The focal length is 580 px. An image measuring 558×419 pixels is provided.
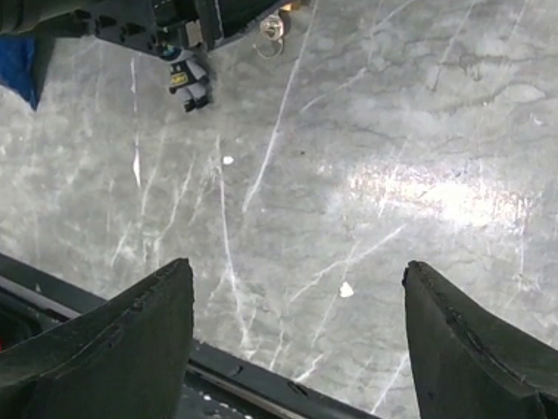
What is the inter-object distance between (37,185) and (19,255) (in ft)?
0.28

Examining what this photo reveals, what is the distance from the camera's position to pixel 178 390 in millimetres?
136

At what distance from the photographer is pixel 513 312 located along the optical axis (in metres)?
0.27

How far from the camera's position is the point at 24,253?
541 mm

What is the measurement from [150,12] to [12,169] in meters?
0.36

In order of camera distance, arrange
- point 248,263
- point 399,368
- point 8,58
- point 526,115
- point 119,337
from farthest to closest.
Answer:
point 8,58 → point 248,263 → point 399,368 → point 526,115 → point 119,337

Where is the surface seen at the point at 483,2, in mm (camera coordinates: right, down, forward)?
(88, -90, 242)

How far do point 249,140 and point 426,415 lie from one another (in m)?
0.24

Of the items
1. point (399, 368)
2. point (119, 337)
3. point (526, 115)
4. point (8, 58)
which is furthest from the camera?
point (8, 58)

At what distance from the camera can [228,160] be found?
0.36 meters

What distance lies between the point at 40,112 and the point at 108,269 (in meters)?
0.14

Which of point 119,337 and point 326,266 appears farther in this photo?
point 326,266

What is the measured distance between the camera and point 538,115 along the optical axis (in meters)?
0.24

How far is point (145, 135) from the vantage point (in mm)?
398

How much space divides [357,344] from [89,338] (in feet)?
0.82

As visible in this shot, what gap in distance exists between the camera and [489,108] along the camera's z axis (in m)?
0.25

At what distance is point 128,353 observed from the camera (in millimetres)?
100

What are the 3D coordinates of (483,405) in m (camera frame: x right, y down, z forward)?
(0.027, 0.026, 0.075)

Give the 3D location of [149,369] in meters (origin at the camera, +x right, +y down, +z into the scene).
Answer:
(-0.024, 0.030, 0.112)

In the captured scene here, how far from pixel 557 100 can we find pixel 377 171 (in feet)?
0.30

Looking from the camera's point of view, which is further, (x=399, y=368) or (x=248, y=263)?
(x=248, y=263)

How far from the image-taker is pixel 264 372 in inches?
15.11
